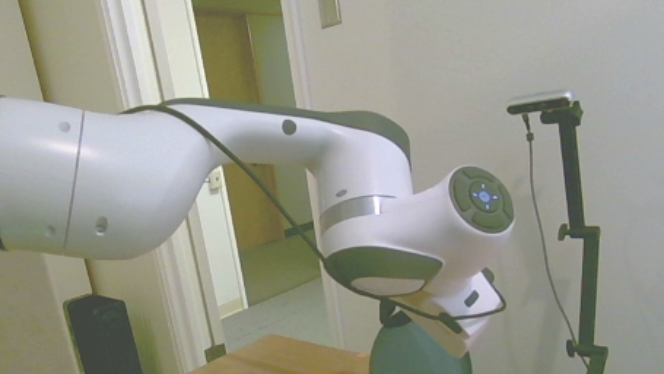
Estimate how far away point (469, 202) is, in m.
0.496
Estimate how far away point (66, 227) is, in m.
0.388
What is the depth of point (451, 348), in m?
0.696
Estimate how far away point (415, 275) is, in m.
0.522
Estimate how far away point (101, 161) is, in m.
0.387
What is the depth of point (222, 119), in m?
0.477
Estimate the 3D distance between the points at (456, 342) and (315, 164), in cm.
27.2
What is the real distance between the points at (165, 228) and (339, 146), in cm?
19.1
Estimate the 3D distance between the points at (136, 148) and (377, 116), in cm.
24.0
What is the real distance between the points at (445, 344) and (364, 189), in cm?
26.2
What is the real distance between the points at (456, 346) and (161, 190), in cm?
40.6
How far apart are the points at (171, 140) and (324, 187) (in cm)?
16.1
